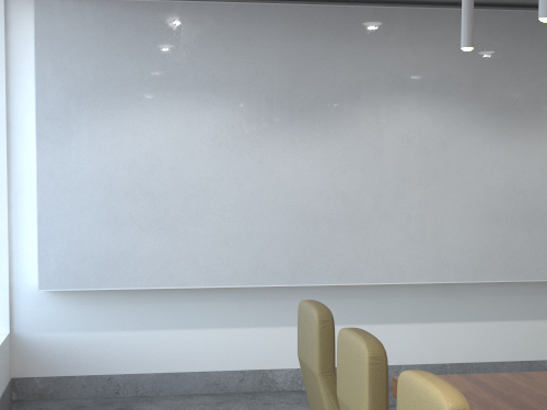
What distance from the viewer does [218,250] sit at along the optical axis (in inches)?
332

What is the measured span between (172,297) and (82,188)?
1.25m

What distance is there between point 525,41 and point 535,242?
6.01 feet

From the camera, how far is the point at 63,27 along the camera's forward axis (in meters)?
8.18

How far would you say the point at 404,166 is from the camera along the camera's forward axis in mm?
8673

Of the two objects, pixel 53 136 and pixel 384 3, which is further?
pixel 384 3

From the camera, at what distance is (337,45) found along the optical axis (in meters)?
8.55

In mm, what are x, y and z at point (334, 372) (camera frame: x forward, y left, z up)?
(3891, -245, -675)

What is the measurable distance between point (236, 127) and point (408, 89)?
1579 mm

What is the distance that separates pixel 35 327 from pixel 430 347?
358cm

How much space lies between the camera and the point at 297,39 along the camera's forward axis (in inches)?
334

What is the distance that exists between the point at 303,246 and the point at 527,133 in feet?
7.57

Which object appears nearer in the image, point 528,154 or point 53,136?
point 53,136

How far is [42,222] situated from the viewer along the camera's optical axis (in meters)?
8.20

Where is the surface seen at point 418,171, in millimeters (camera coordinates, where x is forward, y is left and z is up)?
(8695, -1299, 302)

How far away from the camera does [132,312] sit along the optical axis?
8547 mm

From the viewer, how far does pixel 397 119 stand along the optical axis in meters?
8.65

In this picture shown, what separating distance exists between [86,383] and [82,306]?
676 mm

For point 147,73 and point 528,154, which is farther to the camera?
point 528,154

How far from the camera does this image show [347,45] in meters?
8.56

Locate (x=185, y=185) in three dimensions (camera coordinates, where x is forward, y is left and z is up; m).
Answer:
(8.38, 0.76, 0.17)
